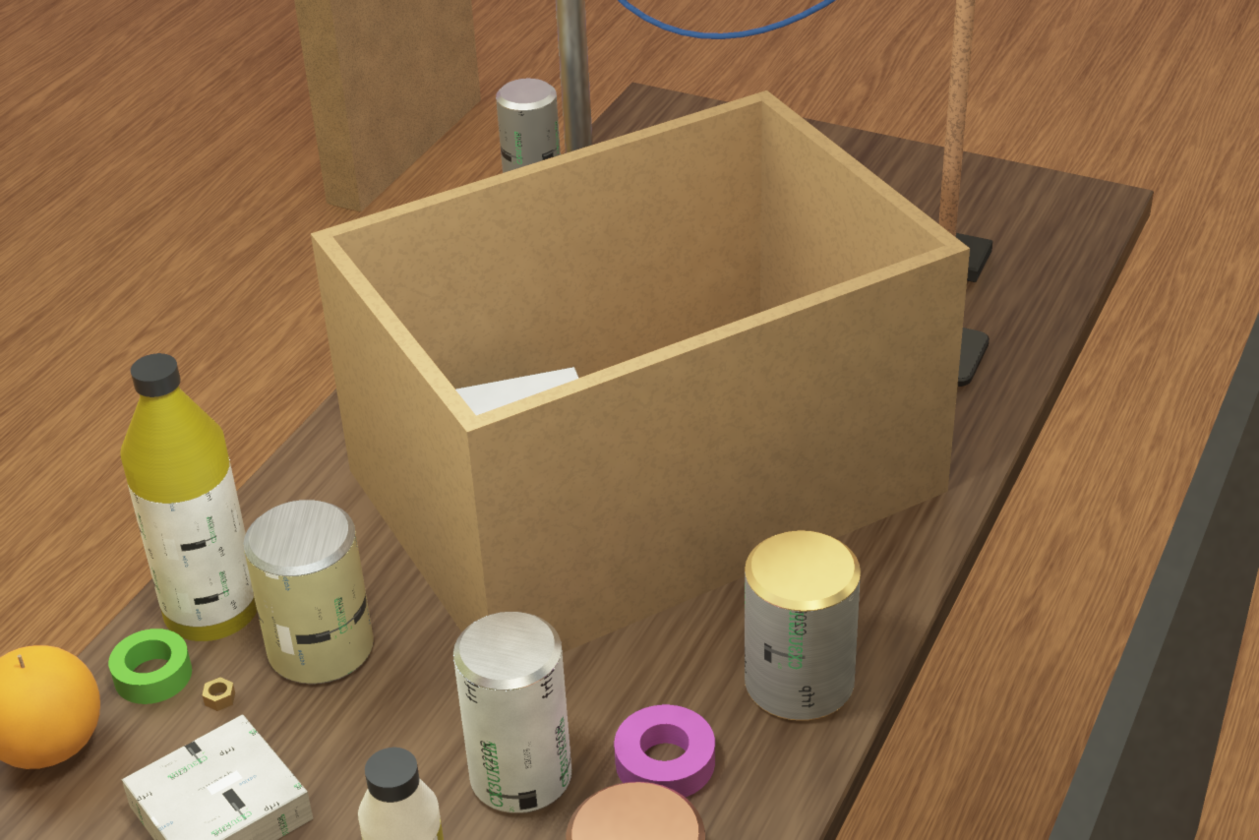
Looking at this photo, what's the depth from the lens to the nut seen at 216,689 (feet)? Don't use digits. four feet
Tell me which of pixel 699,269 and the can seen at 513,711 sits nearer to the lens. the can seen at 513,711
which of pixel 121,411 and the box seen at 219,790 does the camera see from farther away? pixel 121,411
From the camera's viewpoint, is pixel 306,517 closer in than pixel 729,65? yes
